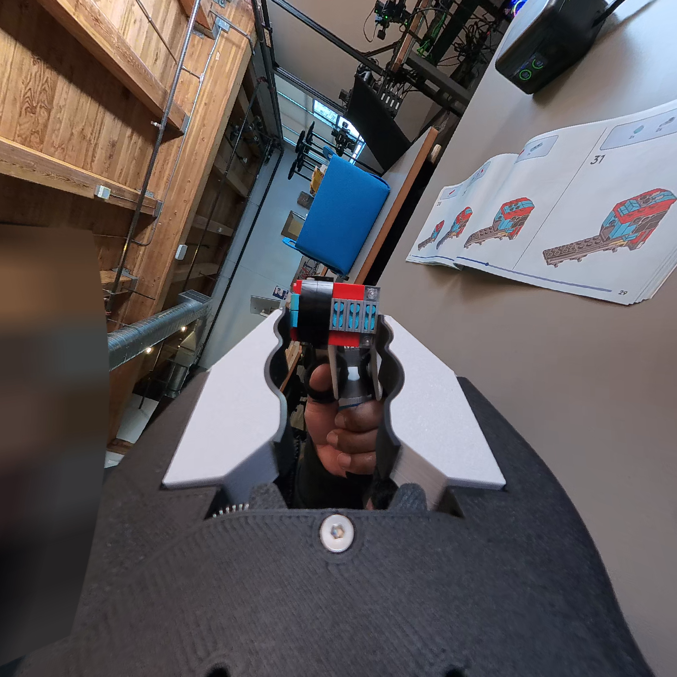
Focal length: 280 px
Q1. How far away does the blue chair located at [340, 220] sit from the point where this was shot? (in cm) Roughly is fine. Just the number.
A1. 117

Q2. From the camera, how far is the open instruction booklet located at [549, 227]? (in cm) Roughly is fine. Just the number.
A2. 22

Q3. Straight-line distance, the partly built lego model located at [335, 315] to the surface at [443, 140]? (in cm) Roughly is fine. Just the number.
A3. 430

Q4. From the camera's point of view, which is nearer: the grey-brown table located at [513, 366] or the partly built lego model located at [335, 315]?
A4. partly built lego model

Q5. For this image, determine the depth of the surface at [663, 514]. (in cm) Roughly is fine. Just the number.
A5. 11

